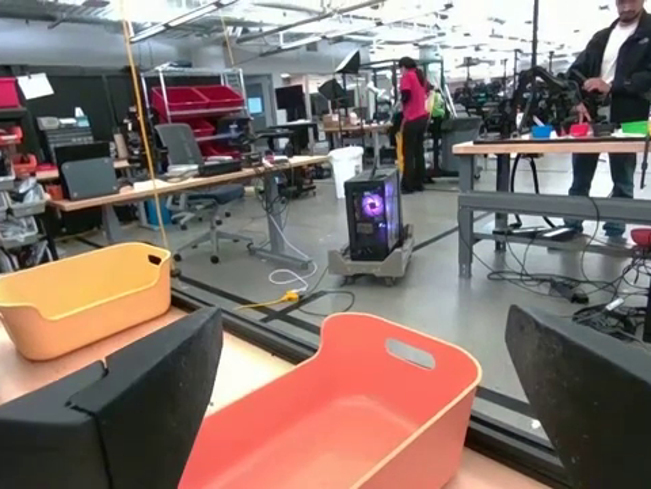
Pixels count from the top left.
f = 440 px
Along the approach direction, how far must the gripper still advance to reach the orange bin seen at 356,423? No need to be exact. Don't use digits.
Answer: One hundred eighty-six millimetres.
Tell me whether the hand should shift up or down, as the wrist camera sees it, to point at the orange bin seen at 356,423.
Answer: Down.
